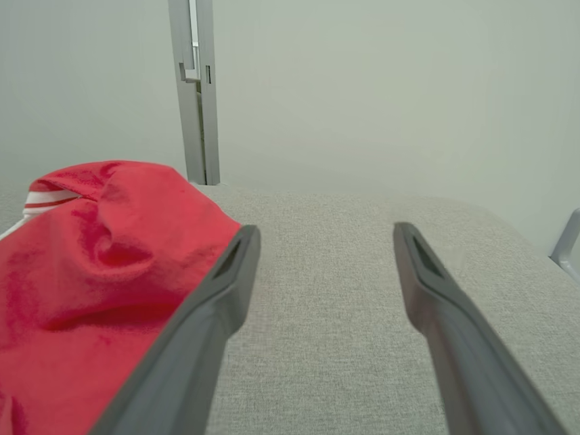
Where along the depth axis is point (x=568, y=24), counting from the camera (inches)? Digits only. 25.0
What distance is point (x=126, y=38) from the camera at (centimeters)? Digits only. 67.2
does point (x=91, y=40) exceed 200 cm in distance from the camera No
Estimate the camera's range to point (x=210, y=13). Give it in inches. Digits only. 25.4
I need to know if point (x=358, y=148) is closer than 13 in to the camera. No
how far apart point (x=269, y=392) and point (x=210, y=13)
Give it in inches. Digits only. 26.7
